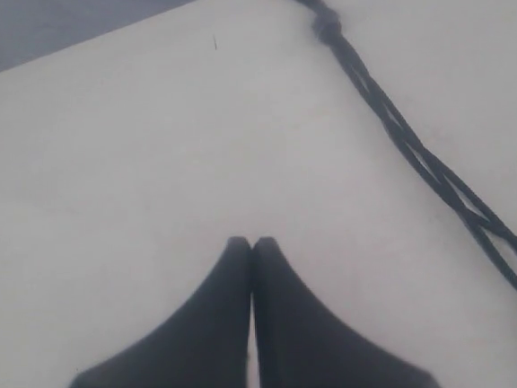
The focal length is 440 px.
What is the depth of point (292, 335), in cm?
7.0
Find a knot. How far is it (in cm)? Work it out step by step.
Location: (326, 24)
Edge pixels: (314, 31), (336, 12)
Size in the image = sqrt((336 - 314)**2 + (31 - 12)**2) = 29 px
True size ~ 2.9 cm
Distance = focal length * true size / size in the image = 440 * 2.9 / 29 = 44.0 cm
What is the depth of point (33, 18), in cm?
51.2
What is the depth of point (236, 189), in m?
0.39
